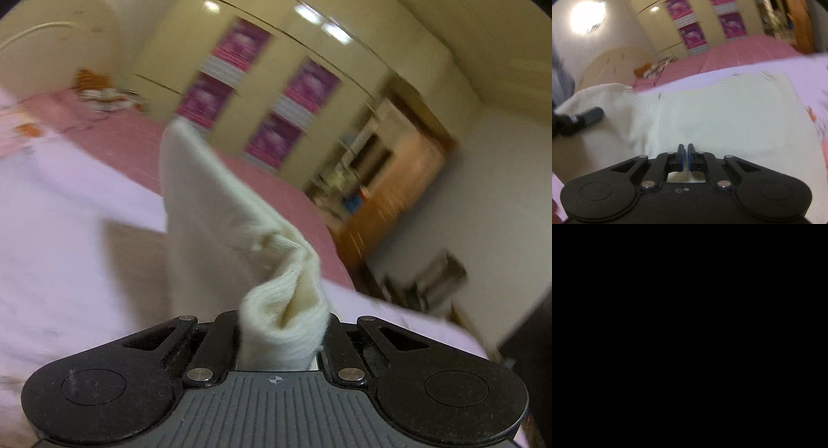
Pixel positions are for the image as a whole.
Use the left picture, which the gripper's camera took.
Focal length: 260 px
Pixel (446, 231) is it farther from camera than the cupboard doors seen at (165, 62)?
yep
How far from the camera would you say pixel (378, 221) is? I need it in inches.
119.9 in
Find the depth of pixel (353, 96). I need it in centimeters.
211.2 cm
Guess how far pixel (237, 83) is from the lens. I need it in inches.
76.6 in
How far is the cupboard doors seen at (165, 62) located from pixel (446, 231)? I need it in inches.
126.6 in
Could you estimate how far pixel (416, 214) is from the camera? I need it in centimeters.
278.2 cm
